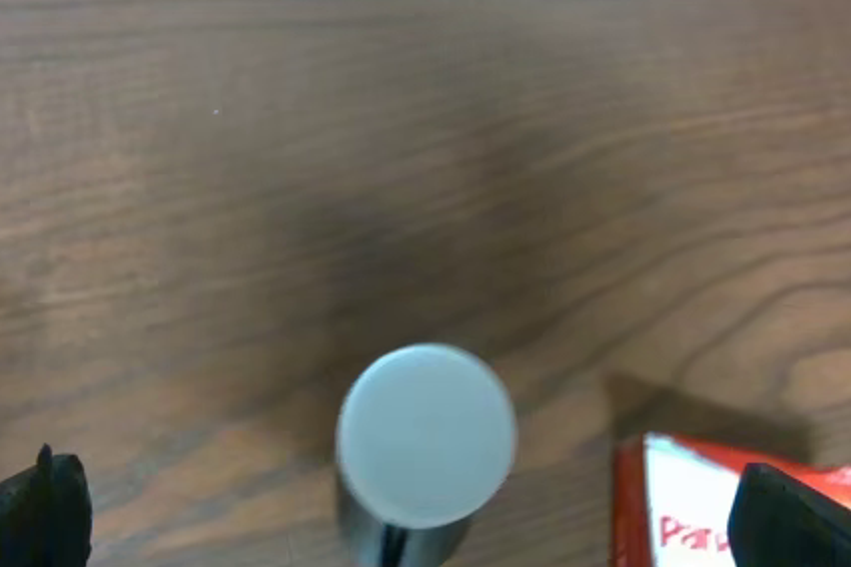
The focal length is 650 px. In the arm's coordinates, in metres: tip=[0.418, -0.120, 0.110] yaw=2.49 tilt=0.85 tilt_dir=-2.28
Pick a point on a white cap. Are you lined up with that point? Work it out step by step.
White cap: at (425, 441)
Where the gripper would land if lowered straight down: (403, 518)
Gap right in the image ≈ 0.003 m
Gap up in the image ≈ 0.012 m
Image right, in the arm's axes = (cos(yaw), sin(yaw)) = (cos(2.49), sin(2.49)) = (-0.795, 0.606)
Image up, in the arm's axes = (-sin(yaw), cos(yaw)) = (-0.606, -0.795)
Move = gap right × image right + gap up × image up = 0.003 × (-0.795, 0.606) + 0.012 × (-0.606, -0.795) = (-0.010, -0.008) m
New position = tip + move = (0.418, -0.120) + (-0.010, -0.008) = (0.408, -0.128) m
Distance to move = √((-0.010)² + (-0.008)²) = 0.013 m
Lined up (within 0.02 m)? 0.013 < 0.02, so yes
